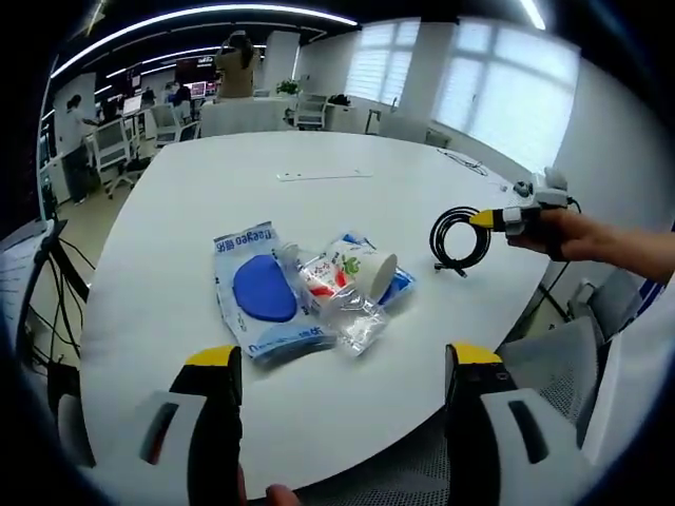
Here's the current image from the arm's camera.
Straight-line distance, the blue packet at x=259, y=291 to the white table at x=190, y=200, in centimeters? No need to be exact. 32 centimeters
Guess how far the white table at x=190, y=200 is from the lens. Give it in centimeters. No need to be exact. 41 centimeters
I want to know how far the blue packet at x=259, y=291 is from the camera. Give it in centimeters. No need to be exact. 27 centimeters
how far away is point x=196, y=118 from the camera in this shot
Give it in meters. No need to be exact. 2.01 meters
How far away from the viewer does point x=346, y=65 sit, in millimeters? 3531 millimeters
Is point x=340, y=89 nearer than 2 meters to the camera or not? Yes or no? no
